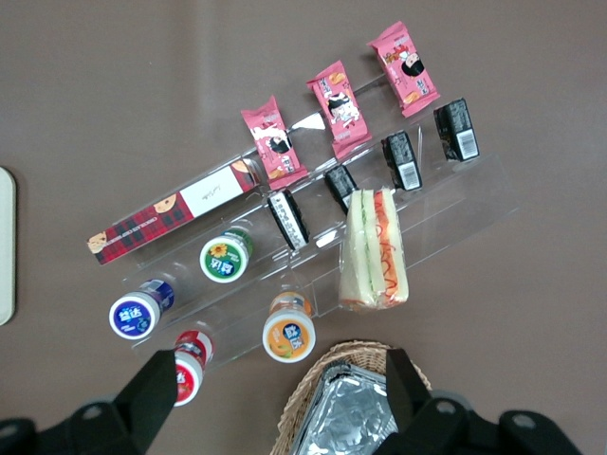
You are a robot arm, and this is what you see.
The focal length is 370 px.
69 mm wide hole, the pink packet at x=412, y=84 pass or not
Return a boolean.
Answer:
true
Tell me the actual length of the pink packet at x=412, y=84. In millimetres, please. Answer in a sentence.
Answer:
The physical length of the pink packet at x=412, y=84 comes to roughly 117 mm.
